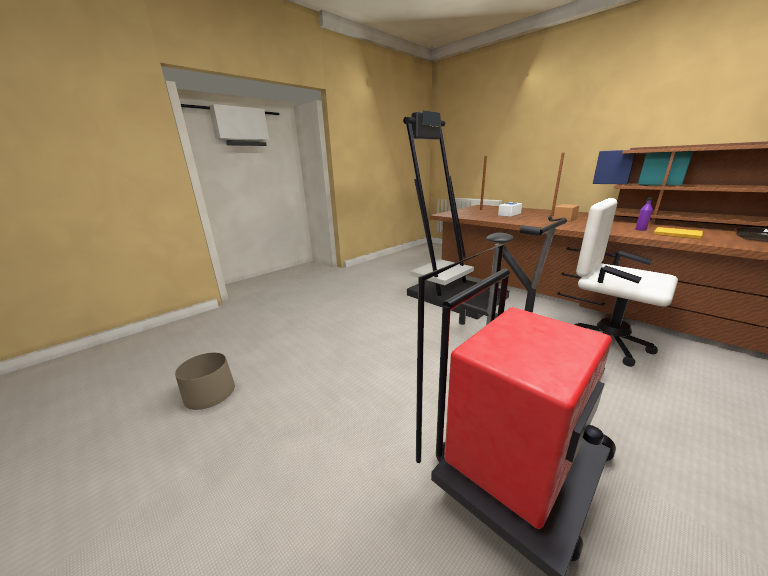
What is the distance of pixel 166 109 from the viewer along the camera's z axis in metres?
2.54

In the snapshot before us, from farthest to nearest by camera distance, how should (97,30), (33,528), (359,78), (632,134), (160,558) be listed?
(359,78)
(632,134)
(97,30)
(33,528)
(160,558)

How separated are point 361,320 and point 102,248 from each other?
2200 mm

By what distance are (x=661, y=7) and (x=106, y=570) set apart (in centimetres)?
542.5

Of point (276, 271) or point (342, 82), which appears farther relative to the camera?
point (276, 271)

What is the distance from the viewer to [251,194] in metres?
3.78

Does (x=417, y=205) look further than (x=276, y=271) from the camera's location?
Yes

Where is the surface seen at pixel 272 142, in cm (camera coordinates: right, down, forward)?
(-139.5, -182.0, 380.4)

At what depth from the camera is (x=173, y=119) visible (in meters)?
2.59

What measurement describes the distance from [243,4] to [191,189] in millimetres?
1721

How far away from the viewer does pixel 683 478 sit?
1360 mm

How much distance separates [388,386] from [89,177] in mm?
2740

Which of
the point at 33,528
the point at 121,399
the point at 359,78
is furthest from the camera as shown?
the point at 359,78

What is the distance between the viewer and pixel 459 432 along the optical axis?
1112mm

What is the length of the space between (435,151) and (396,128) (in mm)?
877

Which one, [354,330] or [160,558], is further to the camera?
[354,330]

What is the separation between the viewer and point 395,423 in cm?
169.8

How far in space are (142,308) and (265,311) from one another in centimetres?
104.5

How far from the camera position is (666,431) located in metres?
1.59

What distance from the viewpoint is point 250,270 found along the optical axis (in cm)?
400.8

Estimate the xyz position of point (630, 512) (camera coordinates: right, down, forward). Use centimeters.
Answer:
(100.3, 91.3, 123.7)

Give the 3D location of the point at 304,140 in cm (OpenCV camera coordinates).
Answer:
(-102.6, -190.3, 392.4)

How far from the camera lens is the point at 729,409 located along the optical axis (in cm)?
171.5
